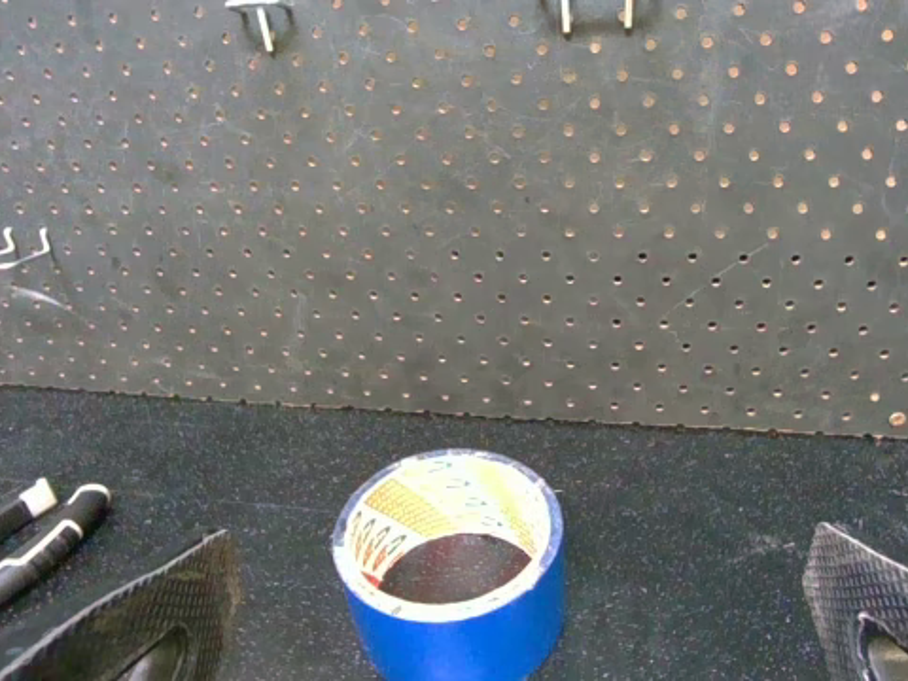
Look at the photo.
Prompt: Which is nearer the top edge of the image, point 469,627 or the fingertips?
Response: the fingertips

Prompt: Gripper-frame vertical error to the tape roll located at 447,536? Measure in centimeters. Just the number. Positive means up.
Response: -15.2

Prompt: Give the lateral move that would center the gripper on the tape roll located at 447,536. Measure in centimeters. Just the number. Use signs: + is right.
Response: -4.0

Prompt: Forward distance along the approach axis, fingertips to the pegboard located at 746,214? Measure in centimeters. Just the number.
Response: 23.3

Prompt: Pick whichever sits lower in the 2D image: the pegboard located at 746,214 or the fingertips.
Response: the fingertips

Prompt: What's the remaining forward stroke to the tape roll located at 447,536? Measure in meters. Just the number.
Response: 0.150

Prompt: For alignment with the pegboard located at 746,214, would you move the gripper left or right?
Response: right

